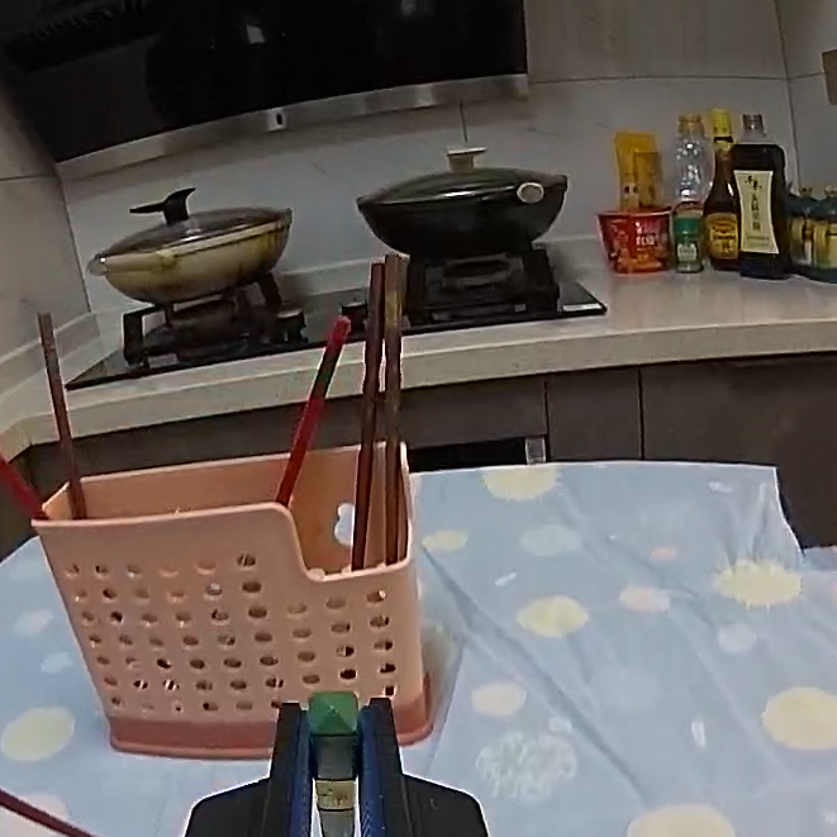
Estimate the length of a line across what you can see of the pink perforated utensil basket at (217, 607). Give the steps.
Real size ≈ 16.1 cm
Opposite edges: (216, 462), (250, 758)
Size in the image = √((250 - 216)² + (758 - 462)²) = 298 px
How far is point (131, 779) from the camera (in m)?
0.409
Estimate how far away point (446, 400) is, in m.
0.933
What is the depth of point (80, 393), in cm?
105.9
